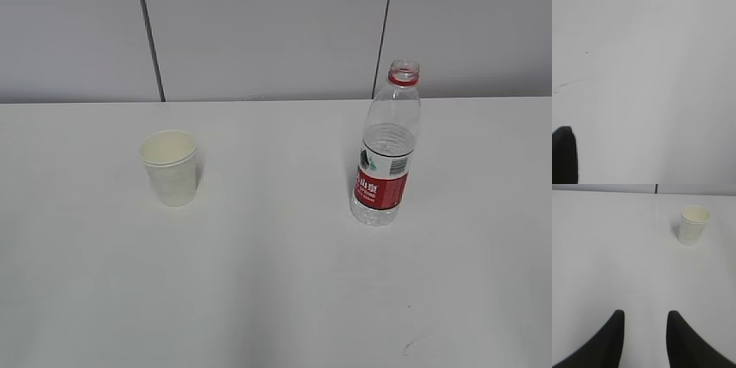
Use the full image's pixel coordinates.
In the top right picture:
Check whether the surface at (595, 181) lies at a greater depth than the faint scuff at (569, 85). No.
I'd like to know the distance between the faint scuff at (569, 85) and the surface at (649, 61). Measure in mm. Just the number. 87
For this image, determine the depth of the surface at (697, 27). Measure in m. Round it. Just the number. 0.41
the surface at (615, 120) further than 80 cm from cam No.
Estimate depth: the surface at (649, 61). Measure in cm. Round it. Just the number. 39
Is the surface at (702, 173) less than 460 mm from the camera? Yes.
